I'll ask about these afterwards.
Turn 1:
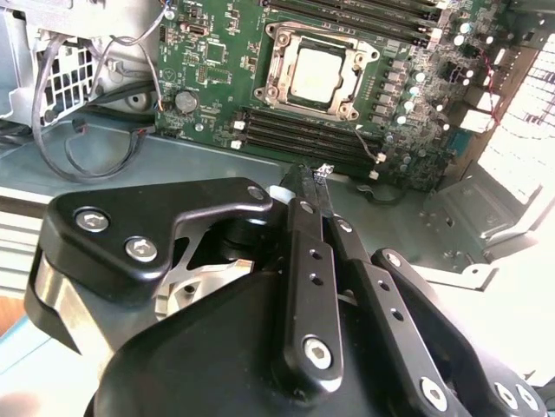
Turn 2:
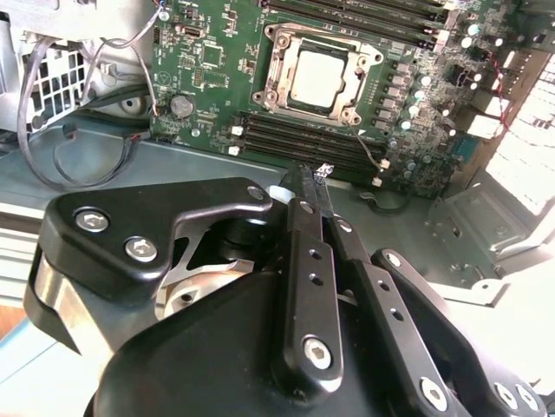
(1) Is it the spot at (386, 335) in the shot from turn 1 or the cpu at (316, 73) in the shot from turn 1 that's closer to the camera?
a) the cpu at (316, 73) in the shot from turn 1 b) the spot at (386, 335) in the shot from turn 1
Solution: b)
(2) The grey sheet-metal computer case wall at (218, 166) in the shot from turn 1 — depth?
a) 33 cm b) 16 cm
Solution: a)
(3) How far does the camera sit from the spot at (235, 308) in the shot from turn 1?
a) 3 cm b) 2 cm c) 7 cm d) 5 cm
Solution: c)
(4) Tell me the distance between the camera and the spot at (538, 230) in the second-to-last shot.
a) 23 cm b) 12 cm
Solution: a)
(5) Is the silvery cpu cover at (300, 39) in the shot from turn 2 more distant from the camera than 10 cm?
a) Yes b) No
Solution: a)
